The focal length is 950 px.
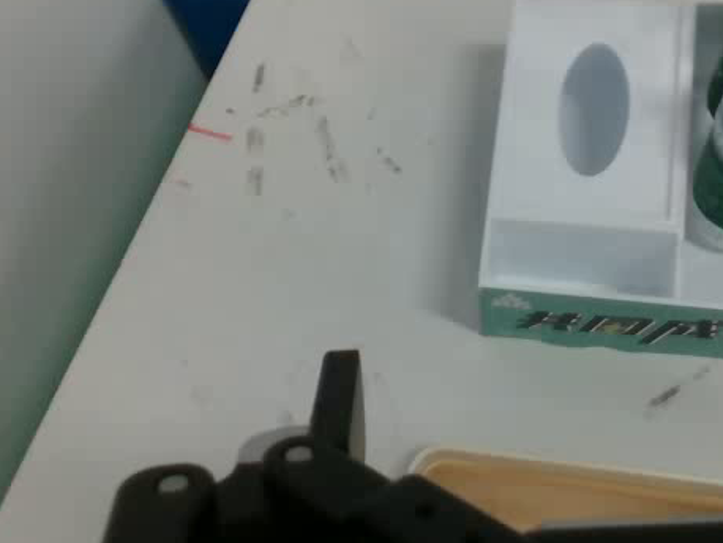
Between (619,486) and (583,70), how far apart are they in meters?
0.242

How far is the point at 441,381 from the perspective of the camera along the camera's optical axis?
58.5 cm

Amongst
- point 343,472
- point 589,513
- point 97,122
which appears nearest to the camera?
point 343,472

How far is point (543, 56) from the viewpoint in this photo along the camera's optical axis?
22.04 inches

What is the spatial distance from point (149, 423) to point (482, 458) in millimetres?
208

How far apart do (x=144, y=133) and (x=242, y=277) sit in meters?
0.287

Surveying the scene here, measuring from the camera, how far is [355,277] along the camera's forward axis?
622 mm

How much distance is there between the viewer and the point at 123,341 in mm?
630

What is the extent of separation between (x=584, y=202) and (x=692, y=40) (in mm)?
124

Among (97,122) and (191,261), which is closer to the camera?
(191,261)

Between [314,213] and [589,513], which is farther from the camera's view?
[314,213]

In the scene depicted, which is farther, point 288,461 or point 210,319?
point 210,319

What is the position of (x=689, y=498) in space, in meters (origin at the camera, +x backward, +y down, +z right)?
(-0.527, 0.126, 0.182)

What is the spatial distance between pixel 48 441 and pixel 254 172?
21.8 cm

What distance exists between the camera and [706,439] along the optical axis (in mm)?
544

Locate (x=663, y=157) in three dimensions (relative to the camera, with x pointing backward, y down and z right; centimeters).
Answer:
(-52.1, -6.4, 16.7)

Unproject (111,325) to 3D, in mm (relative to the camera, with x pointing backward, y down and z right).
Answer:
(-635, 35, -162)

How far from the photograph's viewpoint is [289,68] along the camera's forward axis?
0.695m

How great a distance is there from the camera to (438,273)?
24.15 inches

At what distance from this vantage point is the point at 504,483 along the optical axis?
1.798ft

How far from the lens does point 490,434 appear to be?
0.567m

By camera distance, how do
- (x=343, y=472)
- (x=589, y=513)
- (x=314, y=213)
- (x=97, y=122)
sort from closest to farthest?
(x=343, y=472) < (x=589, y=513) < (x=314, y=213) < (x=97, y=122)

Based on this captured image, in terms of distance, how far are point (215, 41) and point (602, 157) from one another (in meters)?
0.467
